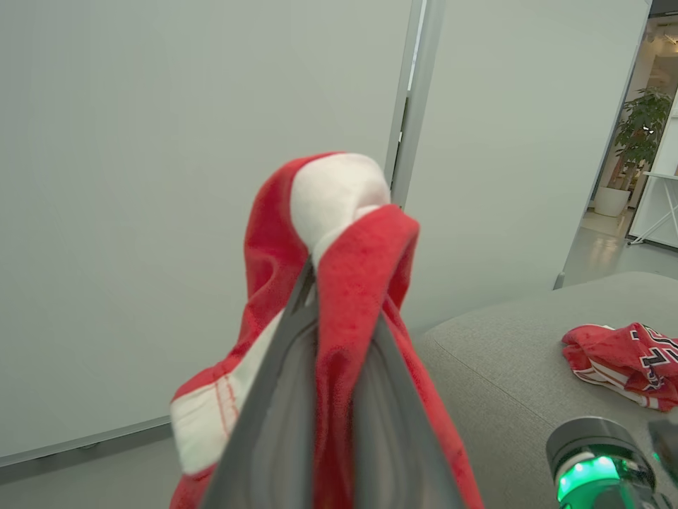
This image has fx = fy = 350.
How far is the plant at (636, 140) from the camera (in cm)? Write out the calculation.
Real size ≈ 109.7 cm
Edge pixels: (621, 188), (653, 88)
Size in pixels = √((653 − 621)² + (188 − 88)²) = 105 px
Distance from the camera = focal length × real size ÷ size in pixels = 350 × 109.7 ÷ 105 = 365.7 cm
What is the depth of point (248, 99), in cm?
55.4
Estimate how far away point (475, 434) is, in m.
0.48
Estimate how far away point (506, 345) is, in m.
0.55
